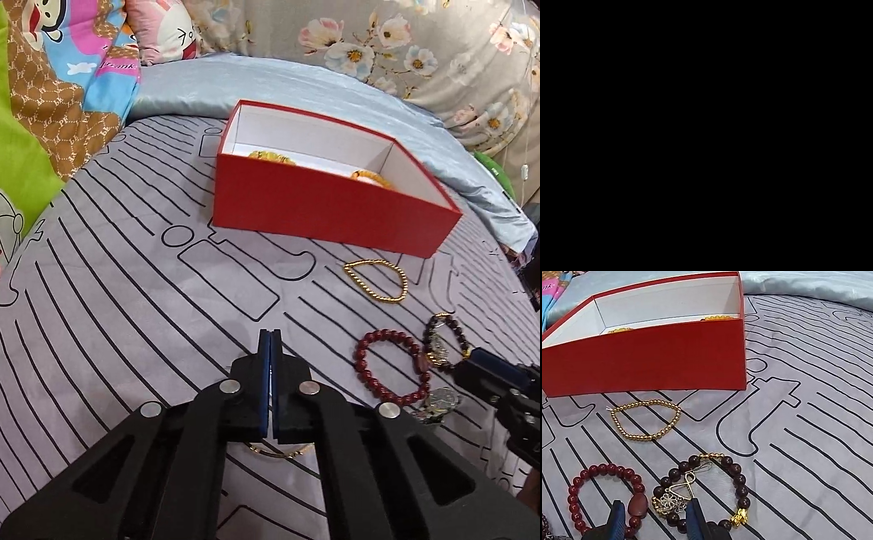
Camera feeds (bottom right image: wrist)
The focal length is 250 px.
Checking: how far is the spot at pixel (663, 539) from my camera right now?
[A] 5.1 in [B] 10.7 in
A

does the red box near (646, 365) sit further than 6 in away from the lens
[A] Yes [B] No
A

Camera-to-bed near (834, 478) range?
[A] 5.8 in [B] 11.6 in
A

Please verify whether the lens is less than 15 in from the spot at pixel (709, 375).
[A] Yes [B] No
A

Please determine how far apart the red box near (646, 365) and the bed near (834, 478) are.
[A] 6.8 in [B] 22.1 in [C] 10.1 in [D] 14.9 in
A

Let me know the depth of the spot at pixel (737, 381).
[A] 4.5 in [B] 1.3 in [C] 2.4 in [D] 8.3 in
D

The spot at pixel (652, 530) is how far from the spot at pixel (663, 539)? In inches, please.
0.4 in

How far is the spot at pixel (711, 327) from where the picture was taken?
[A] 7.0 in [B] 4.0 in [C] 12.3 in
A

